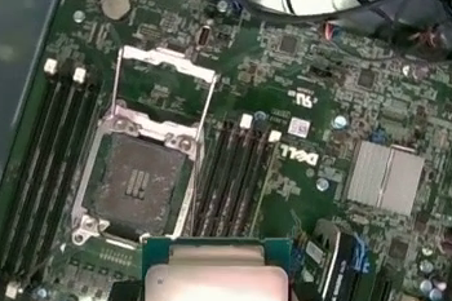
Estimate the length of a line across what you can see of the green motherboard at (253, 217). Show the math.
True size ≈ 30.7 cm
Opposite edges: (11, 151), (446, 270)
Apparent size = sqrt((446 - 11)^2 + (270 - 151)^2) = 451 px
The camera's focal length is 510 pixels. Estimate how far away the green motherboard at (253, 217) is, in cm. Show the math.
Distance = focal length * true size / apparent size = 510 * 30.7 / 451 = 34.7 cm
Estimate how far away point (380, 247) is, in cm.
34.6
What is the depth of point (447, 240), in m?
0.34
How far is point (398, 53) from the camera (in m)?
0.35
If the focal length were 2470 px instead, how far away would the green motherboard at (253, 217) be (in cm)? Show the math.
Distance = focal length * true size / apparent size = 2470 * 30.7 / 451 = 168.1 cm
